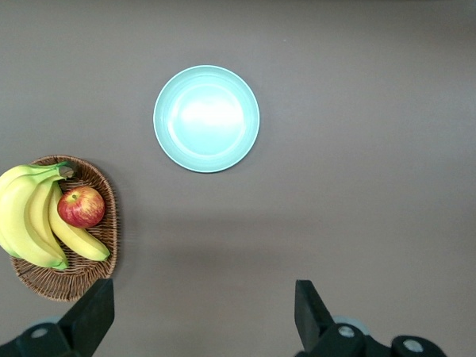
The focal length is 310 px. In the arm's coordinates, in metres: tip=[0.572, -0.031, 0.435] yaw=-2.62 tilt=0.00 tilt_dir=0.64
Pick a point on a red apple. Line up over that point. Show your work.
Red apple: pixel (82, 208)
Where the gripper would land: (219, 182)
Gap right in the picture ≈ -0.238 m
Gap up in the picture ≈ -0.033 m
Picture right, in the arm's axes = (cos(yaw), sin(yaw)) = (cos(-2.62), sin(-2.62)) = (-0.867, -0.498)
Picture up, in the arm's axes = (-sin(yaw), cos(yaw)) = (0.498, -0.867)
Move = gap right × picture right + gap up × picture up = -0.238 × (-0.867, -0.498) + (-0.033) × (0.498, -0.867) = (0.190, 0.147) m
Goal = tip + move = (0.572, -0.031) + (0.190, 0.147) = (0.762, 0.116) m
Length of the move = √(0.190² + 0.147²) = 0.240 m
Lined up to begin with (within 0.02 m)? 0.240 ≥ 0.02, so no
